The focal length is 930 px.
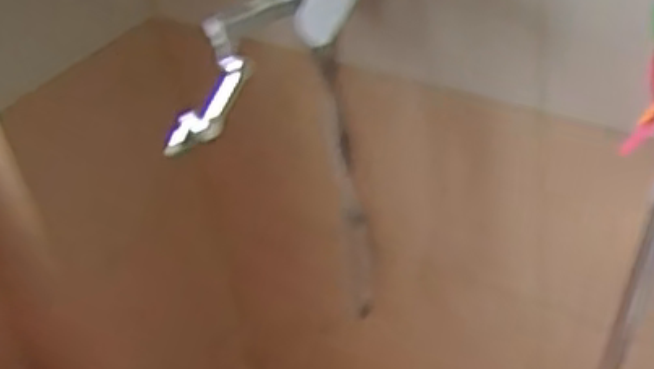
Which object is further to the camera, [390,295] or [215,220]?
[215,220]

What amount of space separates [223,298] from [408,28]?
0.768 metres

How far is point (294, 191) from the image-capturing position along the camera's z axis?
148.0 cm

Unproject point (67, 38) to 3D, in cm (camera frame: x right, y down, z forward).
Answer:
(-34.7, -19.5, 129.7)

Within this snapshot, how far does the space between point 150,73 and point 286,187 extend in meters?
0.267

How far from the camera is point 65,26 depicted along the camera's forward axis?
1289 mm

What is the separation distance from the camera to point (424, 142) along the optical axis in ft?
3.715

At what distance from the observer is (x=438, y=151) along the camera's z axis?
1138 millimetres

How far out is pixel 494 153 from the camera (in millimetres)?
1125

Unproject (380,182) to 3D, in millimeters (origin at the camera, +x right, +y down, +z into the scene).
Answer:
(68, -2, 1171)

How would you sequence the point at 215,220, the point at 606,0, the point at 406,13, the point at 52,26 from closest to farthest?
1. the point at 606,0
2. the point at 406,13
3. the point at 52,26
4. the point at 215,220

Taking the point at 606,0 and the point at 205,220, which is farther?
the point at 205,220

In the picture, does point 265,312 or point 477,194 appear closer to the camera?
point 477,194

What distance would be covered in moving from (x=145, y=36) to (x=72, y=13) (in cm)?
12.7

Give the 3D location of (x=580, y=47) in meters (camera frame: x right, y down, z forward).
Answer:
(0.266, -0.143, 0.966)

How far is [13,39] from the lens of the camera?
1.229m

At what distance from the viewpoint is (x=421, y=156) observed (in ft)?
3.759

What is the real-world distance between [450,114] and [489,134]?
0.054m

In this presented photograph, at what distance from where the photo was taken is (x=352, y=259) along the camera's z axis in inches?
49.76

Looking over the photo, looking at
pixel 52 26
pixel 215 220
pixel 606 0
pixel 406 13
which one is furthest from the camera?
pixel 215 220

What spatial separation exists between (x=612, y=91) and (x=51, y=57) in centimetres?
74.6

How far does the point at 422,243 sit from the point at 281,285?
18.08 inches

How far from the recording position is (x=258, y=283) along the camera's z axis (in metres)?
1.635
